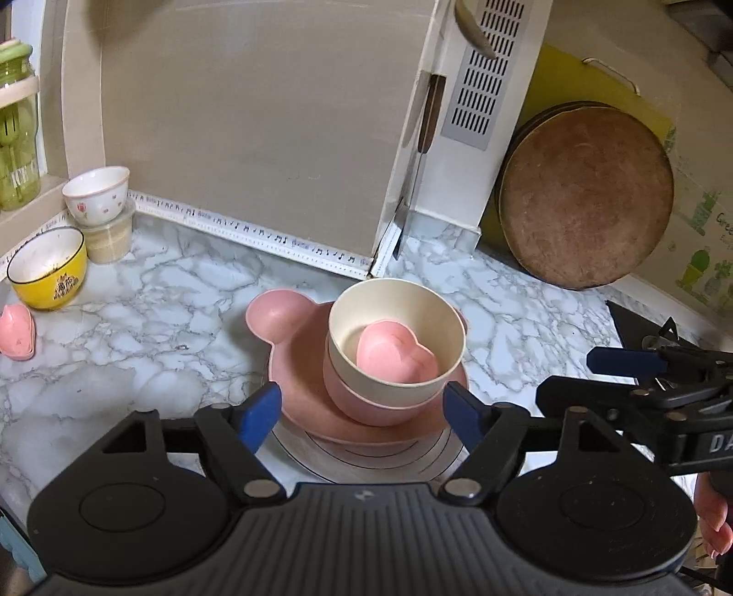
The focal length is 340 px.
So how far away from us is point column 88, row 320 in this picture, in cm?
about 34.2 centimetres
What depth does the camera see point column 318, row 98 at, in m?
about 0.313 metres
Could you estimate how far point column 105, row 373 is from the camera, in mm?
about 299 millimetres
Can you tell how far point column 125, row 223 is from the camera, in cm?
about 42.5 centimetres
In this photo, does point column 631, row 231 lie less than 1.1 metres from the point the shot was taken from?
yes
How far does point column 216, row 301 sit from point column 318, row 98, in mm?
about 278 millimetres
